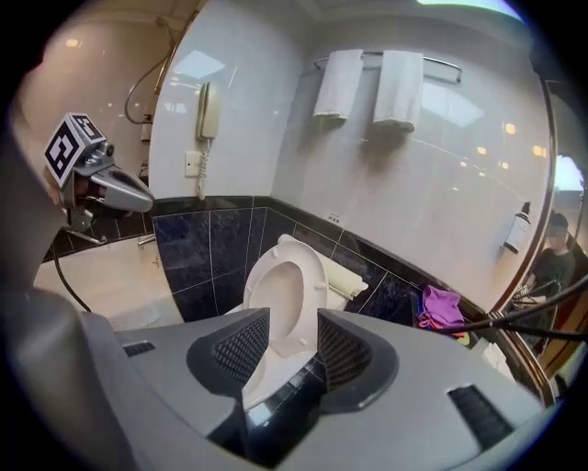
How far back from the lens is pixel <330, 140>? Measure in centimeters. approx. 49.0 centimeters
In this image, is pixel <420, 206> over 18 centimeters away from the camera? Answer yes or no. yes
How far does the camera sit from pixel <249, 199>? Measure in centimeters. approx. 67.2 centimeters
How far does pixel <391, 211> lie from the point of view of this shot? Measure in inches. approx. 16.5 inches
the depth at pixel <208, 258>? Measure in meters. approx. 0.637 meters
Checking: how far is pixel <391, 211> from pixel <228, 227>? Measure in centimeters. approx. 71.1 centimeters
